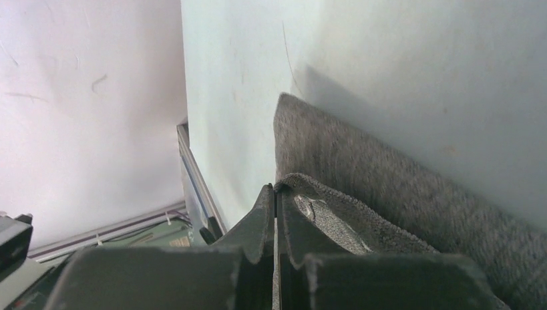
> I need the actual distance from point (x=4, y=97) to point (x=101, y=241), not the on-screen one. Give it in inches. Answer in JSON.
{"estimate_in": 16.3}
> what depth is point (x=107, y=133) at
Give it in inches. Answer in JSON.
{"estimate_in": 20.6}
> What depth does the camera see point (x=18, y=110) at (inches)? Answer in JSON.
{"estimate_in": 16.8}
